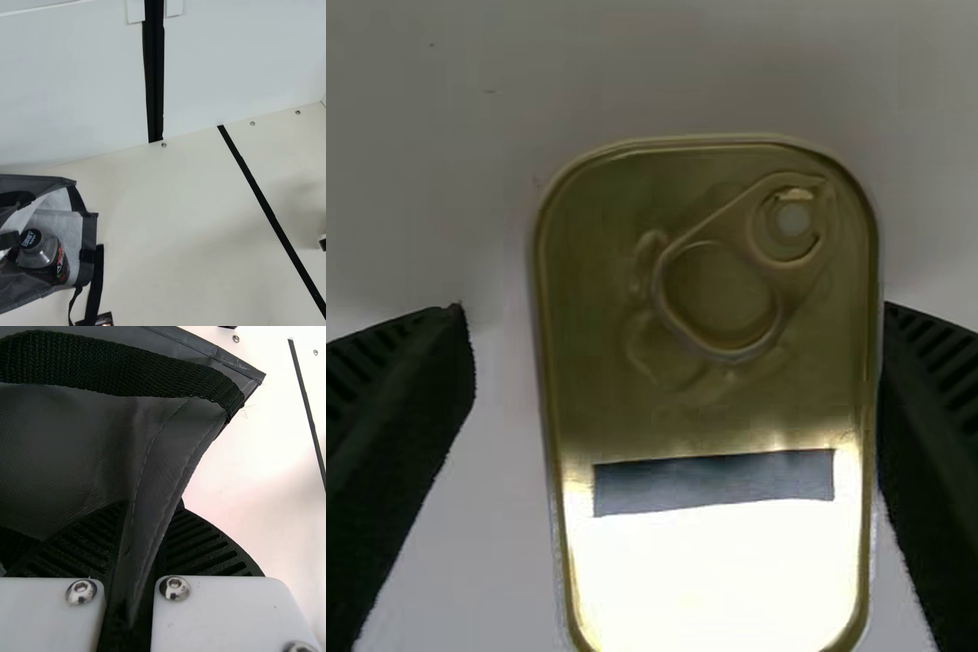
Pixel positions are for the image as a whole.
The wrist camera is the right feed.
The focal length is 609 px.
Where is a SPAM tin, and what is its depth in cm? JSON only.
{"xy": [707, 405], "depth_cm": 10.3}
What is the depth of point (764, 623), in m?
0.112
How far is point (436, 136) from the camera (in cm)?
13.6
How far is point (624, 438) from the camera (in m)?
0.104
